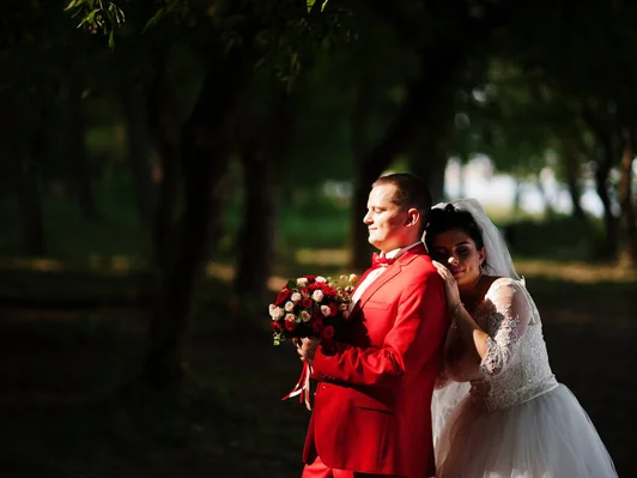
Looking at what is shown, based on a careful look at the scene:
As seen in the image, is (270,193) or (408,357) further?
(270,193)

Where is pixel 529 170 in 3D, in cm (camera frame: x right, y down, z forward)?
(1126, -364, 5314)

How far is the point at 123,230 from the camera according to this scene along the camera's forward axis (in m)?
35.5

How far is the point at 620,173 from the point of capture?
30.7 m

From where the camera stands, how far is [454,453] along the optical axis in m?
5.14

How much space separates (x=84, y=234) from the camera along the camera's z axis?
34.1 meters

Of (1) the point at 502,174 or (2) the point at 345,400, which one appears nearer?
(2) the point at 345,400

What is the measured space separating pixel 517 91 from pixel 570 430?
29.3 meters

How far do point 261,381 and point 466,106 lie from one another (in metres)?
6.97

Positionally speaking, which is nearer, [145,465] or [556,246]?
[145,465]

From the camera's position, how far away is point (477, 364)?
469 cm

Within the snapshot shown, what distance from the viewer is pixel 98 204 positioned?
4408cm

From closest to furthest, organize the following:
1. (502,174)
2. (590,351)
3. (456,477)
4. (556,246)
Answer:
(456,477) < (590,351) < (556,246) < (502,174)

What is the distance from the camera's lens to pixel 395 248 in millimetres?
4563

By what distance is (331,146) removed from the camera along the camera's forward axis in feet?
166

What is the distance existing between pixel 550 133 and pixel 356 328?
94.5ft

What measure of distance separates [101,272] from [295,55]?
1909 centimetres

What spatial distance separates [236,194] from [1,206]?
23728mm

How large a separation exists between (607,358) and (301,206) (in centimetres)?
4428

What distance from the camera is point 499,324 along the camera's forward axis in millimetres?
4696

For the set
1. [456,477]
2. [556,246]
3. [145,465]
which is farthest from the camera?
[556,246]

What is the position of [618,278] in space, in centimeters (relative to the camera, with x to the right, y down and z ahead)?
(802, 106, 2665)

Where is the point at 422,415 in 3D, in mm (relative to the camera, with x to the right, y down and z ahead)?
(476, 809, 4583)
